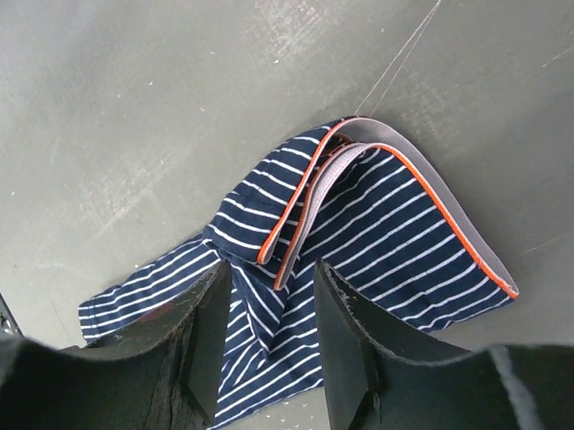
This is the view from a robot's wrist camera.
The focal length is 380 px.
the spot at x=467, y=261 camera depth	13.0 cm
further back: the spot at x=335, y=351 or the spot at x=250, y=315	the spot at x=250, y=315
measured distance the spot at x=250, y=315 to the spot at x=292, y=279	2.5 cm
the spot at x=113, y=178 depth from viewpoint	24.1 cm
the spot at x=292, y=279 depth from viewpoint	17.2 cm
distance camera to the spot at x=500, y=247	14.7 cm
